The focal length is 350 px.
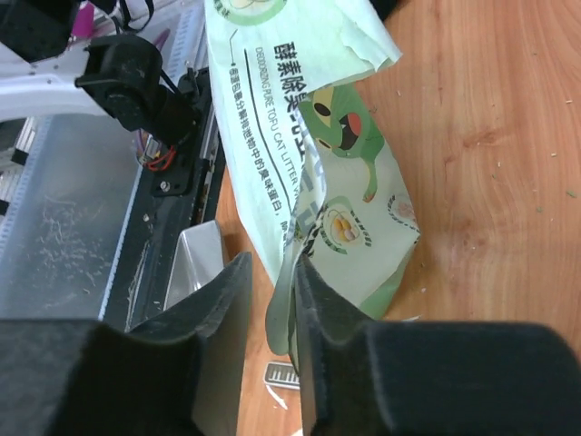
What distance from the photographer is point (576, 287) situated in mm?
240

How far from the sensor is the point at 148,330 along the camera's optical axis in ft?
0.233

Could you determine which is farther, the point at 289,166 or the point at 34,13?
the point at 34,13

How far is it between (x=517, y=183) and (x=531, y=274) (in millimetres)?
73

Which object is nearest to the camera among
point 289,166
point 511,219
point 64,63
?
point 289,166

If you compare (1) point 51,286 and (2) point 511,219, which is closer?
(2) point 511,219

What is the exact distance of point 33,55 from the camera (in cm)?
32.5

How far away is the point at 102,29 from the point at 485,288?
874mm

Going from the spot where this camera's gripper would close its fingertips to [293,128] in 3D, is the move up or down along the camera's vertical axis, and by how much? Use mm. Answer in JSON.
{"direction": "up", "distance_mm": 59}

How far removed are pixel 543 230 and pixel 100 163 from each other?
0.609 meters

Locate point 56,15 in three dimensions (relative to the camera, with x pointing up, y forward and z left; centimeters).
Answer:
(16.7, 29.2, 19.3)

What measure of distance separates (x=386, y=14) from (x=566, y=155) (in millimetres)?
240

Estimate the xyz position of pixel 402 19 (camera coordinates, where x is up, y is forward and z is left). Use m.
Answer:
(0.216, 0.385, -0.126)

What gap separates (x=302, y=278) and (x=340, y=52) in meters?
0.113

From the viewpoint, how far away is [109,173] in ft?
1.850

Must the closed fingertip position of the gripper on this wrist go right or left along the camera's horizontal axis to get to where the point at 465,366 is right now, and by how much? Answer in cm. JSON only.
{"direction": "right", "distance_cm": 2.2}

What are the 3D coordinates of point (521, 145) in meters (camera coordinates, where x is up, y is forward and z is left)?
(0.057, 0.286, -0.191)

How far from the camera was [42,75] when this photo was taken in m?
0.372

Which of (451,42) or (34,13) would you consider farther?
(451,42)

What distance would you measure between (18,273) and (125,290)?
0.290 metres

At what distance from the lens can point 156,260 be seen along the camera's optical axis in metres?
0.447

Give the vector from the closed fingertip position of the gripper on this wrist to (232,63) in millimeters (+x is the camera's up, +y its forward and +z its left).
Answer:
(98, 33, 22)

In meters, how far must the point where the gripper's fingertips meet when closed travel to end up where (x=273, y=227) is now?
0.016

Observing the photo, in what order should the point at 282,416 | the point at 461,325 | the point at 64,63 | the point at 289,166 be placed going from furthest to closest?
the point at 64,63 → the point at 282,416 → the point at 289,166 → the point at 461,325

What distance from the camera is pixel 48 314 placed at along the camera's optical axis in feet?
1.702

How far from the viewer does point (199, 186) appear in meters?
0.457

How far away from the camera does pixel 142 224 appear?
48.0 cm
